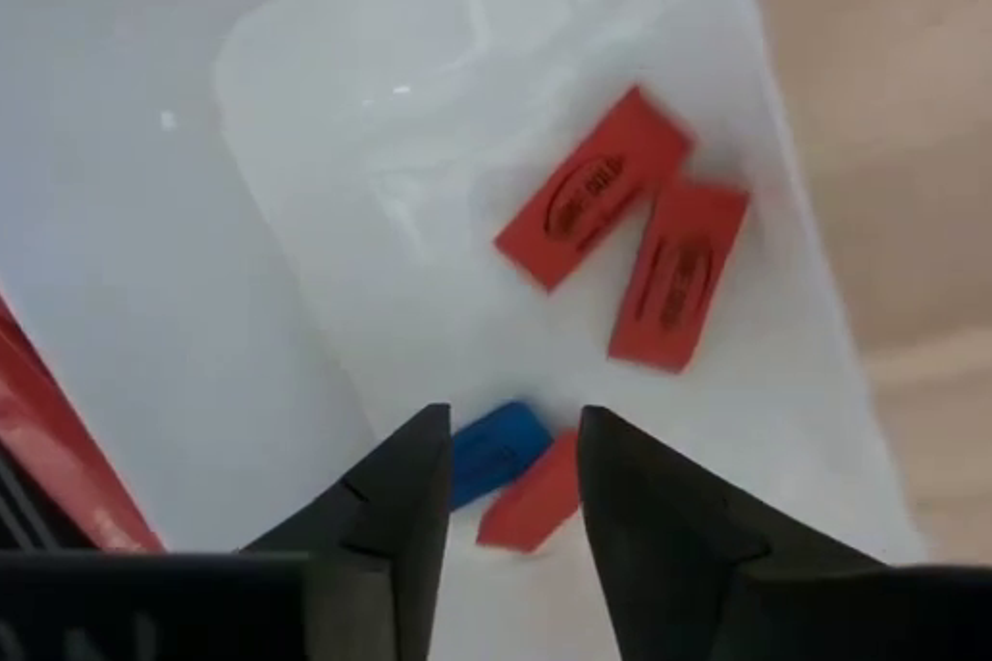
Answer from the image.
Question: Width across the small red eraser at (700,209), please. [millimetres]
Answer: Around 19mm.

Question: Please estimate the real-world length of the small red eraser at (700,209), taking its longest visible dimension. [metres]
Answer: Around 0.046m.

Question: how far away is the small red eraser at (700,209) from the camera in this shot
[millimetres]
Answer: Around 141mm.

